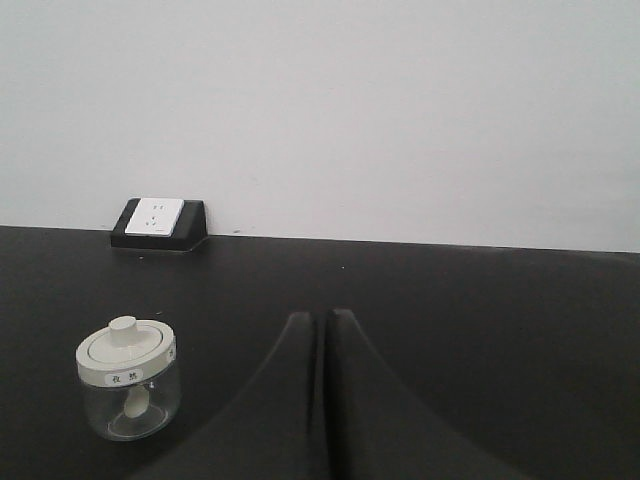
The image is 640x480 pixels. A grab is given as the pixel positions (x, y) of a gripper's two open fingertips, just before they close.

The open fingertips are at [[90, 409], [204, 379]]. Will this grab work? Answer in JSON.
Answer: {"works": false, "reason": "slips"}

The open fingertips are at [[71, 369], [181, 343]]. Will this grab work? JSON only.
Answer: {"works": true}

